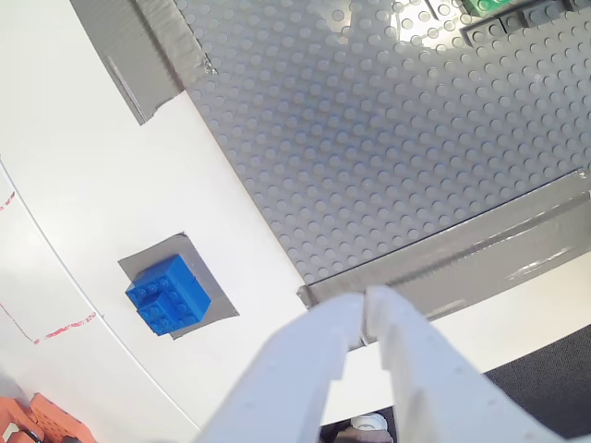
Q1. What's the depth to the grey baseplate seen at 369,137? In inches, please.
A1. 9 inches

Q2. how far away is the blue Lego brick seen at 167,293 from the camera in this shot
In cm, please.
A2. 24 centimetres

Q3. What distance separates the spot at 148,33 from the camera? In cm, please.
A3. 21 centimetres

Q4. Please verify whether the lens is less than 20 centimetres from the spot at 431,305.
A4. no

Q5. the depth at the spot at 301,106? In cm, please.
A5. 22 centimetres

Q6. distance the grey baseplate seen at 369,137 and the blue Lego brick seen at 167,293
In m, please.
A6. 0.13 metres

